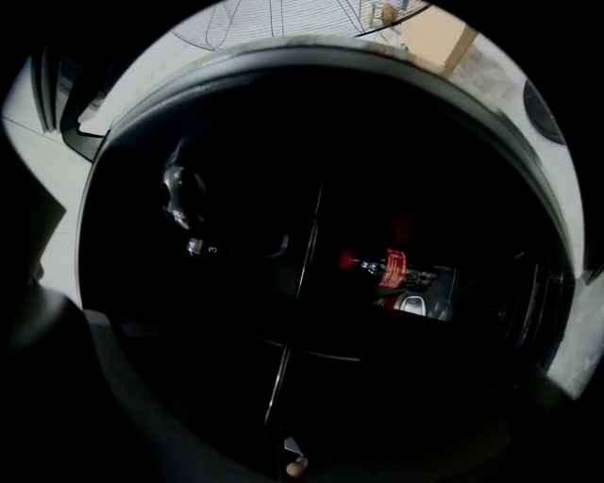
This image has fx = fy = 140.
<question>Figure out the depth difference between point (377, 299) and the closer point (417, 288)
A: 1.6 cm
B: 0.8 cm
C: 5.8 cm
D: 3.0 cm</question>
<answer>C</answer>
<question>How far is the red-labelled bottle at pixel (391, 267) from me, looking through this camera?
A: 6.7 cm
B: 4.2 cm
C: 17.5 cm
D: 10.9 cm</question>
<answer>C</answer>
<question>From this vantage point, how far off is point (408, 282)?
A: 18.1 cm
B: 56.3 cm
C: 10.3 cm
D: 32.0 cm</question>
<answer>A</answer>
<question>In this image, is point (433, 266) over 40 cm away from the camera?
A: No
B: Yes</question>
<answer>A</answer>
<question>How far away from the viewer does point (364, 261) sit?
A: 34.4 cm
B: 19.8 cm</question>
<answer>B</answer>
